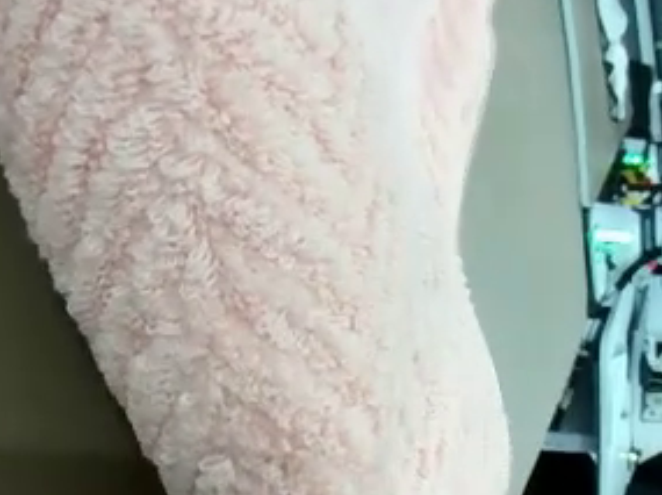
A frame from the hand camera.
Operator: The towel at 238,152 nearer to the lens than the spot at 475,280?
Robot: yes
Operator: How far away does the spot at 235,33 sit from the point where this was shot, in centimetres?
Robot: 11 centimetres
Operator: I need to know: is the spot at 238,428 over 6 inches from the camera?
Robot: no
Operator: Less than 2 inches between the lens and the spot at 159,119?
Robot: no
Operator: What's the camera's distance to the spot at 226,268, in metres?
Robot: 0.11 metres
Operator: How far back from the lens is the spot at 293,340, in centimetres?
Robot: 11 centimetres
